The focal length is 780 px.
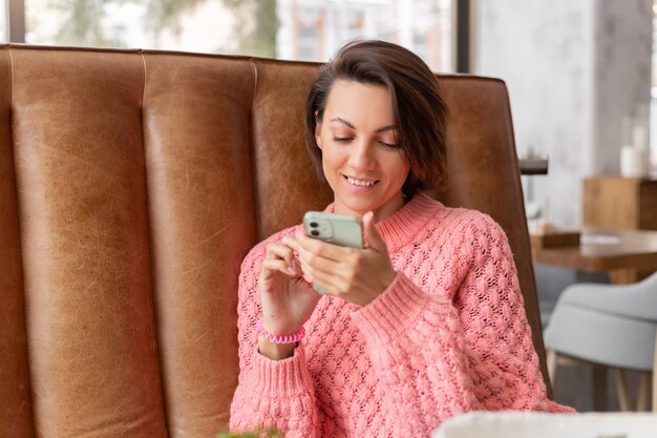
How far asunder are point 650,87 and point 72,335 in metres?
4.05

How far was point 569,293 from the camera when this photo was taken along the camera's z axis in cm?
269

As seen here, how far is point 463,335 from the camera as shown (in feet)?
3.57

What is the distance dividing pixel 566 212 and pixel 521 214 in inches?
117

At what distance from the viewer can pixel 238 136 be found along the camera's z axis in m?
1.38

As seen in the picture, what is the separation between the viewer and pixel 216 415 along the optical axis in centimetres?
130

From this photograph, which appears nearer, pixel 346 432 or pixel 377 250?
pixel 377 250

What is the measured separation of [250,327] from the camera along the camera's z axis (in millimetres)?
1302

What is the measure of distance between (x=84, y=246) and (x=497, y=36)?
385 centimetres

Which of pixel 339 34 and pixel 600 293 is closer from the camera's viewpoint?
pixel 600 293

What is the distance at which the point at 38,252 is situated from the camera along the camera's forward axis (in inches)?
48.0

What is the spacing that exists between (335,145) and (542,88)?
347 cm

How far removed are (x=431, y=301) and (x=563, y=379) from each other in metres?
2.58

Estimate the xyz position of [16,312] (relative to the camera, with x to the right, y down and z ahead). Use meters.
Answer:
(-0.49, 0.15, 1.21)

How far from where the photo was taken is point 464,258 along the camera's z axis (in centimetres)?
124

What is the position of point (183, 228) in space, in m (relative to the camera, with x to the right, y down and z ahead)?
(-0.25, 0.02, 1.31)

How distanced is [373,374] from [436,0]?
361cm

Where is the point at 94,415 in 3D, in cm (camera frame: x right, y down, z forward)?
(-37, 31, 122)

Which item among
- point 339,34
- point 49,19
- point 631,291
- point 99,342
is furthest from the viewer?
point 339,34

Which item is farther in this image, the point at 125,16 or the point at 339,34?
the point at 339,34

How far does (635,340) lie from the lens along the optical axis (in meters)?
2.49

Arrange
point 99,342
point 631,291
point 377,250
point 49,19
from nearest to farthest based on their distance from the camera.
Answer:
point 377,250
point 99,342
point 631,291
point 49,19

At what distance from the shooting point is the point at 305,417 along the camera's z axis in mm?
1230
